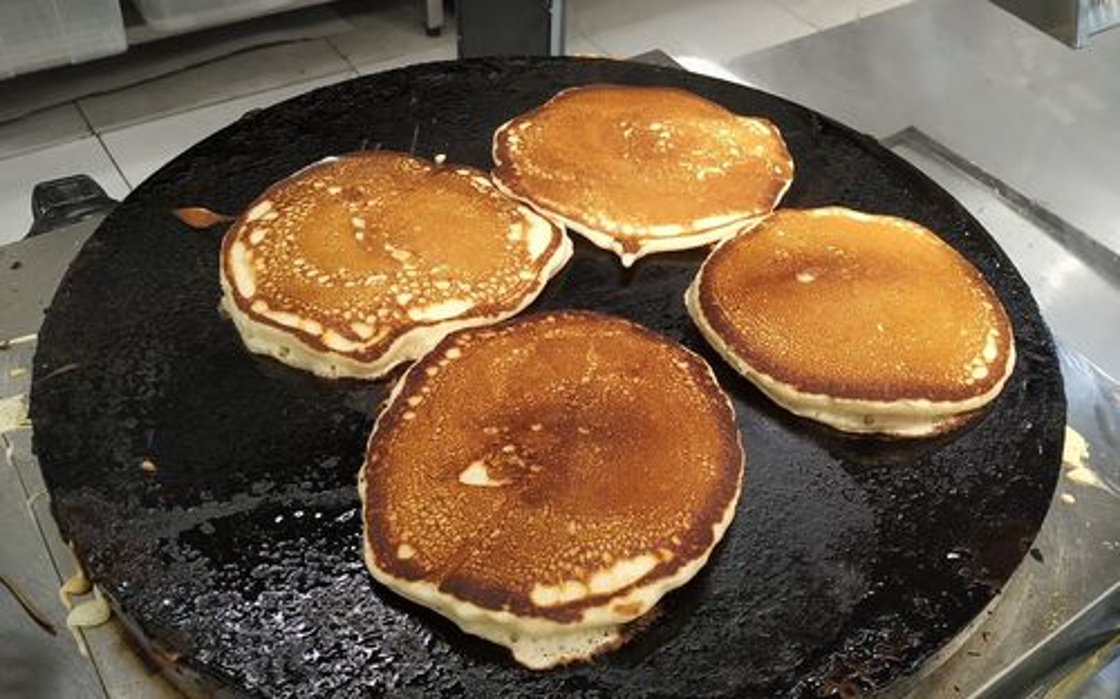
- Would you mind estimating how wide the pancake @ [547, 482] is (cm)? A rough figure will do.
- Around 14 cm across.
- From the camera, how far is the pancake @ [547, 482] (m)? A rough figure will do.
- 0.64 m, roughly.
